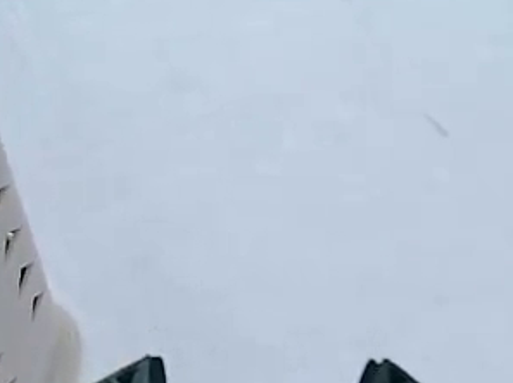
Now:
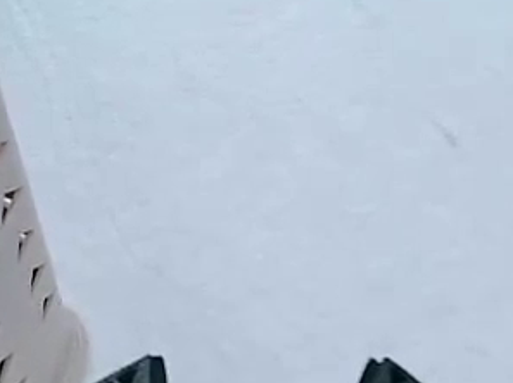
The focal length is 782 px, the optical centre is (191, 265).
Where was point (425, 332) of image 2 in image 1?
[418, 324]
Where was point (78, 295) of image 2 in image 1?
[69, 292]
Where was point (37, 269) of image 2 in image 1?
[25, 268]
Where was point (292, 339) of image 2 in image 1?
[285, 333]
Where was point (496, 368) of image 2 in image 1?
[490, 359]
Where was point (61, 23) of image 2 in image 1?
[48, 20]
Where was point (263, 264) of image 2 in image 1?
[255, 259]
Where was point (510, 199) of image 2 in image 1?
[501, 189]
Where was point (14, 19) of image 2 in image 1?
[2, 18]
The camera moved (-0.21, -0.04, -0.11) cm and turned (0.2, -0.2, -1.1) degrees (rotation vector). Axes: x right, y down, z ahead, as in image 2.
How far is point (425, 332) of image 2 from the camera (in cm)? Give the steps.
Same point in image 1: (418, 324)
Lens distortion: small
Corrected for the turn = (418, 324) rotated by (-0.2, 0.2, 1.1) degrees = (420, 331)
Disparity in x = 420 - 425 = -5 px, too small to triangulate
Depth by eye ~ 25.5 cm
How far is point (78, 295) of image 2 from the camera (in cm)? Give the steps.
Same point in image 1: (69, 292)
Lens distortion: small
Corrected for the turn = (69, 292) rotated by (-0.2, 0.2, 1.1) degrees = (71, 292)
Disparity in x = 71 - 78 = -7 px, too small to triangulate
Depth by eye ~ 26.9 cm
